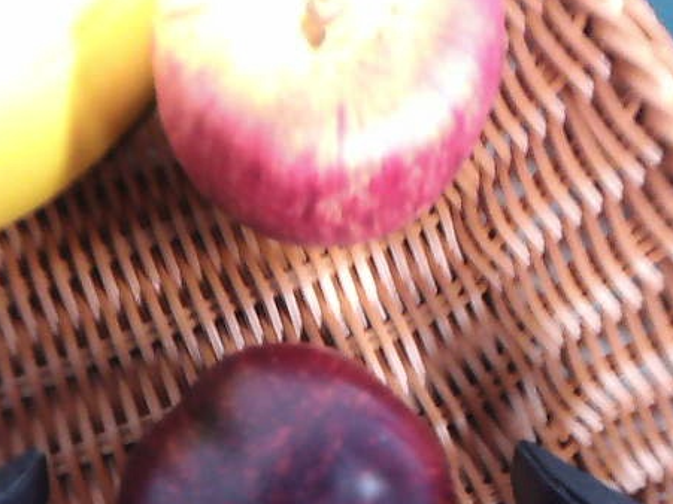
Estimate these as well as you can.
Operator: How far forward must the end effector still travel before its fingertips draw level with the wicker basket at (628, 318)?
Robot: Looks like 3.0 cm.
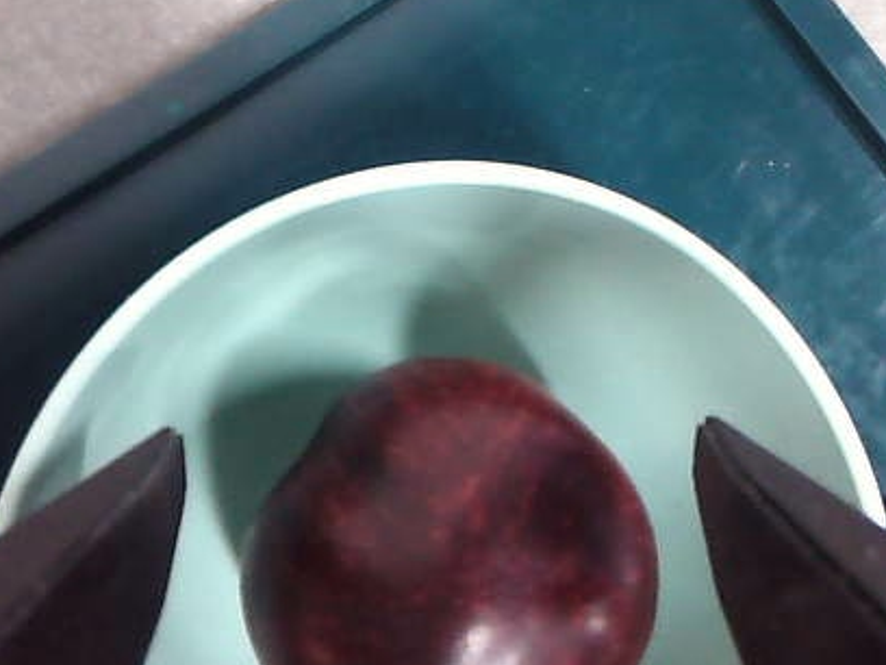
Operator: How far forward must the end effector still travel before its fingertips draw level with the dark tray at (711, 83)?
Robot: Looks like 10.5 cm.
